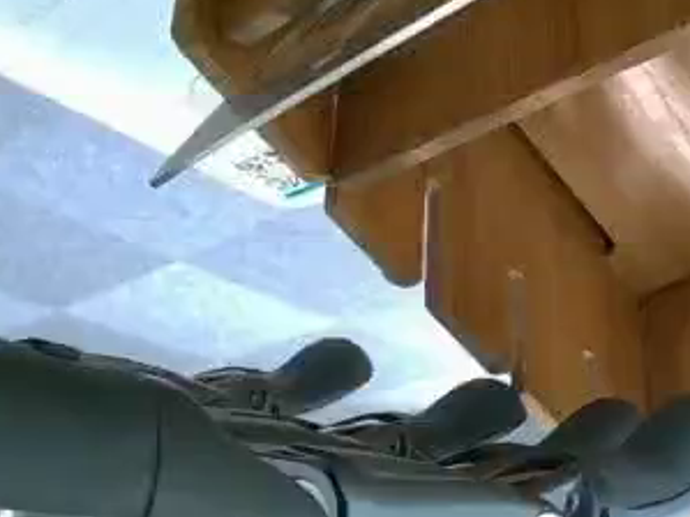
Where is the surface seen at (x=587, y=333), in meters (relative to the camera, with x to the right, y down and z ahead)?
(0.051, 0.016, 0.207)

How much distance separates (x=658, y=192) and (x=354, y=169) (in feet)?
0.252

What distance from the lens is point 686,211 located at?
204mm

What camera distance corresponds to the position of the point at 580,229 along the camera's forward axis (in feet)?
0.705

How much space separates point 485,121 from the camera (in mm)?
143

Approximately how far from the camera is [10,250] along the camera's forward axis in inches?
88.09

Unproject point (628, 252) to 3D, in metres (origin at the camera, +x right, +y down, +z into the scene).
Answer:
(0.063, -0.001, 0.216)

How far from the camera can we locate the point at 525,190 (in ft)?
0.667

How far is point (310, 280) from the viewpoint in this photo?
231.6cm

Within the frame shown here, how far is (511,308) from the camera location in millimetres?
190

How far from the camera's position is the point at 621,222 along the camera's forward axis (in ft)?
0.693

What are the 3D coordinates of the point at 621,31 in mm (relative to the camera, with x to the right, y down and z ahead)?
(37, -30, 128)

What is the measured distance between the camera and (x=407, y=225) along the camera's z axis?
17.6cm
